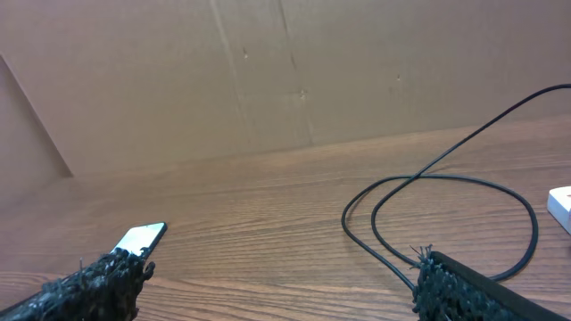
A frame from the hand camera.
<question>Give the along-axis distance from the fingertip plane to the white adaptor block. Roughly is fine. Reply in plain English.</question>
<answer>184 millimeters ahead.</answer>
<question>am i left of the white adaptor block
True or false?</question>
<answer>True.</answer>
